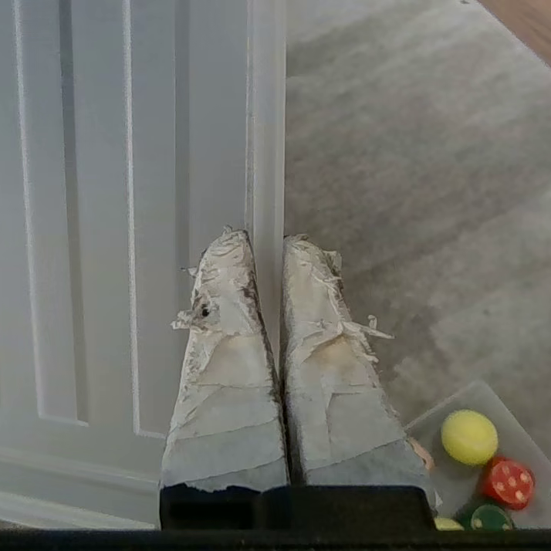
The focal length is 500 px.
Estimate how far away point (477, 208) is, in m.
0.81
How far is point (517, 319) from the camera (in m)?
0.73
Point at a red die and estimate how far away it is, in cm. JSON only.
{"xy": [507, 477], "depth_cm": 64.3}
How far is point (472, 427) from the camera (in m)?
0.67
